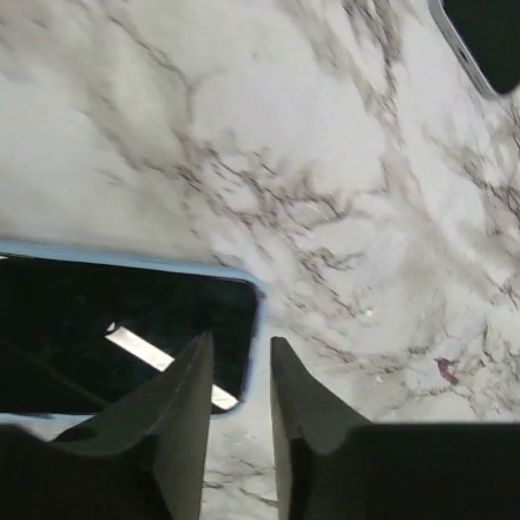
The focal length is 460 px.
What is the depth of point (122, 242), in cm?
20.4
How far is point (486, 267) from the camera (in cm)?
27.8
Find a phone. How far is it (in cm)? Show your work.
Location: (34, 330)
Endpoints: (65, 414), (80, 250)
Size in the image = √((80 − 65)² + (414 − 250)²) = 165 px
Physical size ≈ 7.3 cm
Distance from the camera = focal length × physical size / size in the image = 460 × 7.3 / 165 = 20.4 cm
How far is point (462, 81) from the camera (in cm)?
24.1
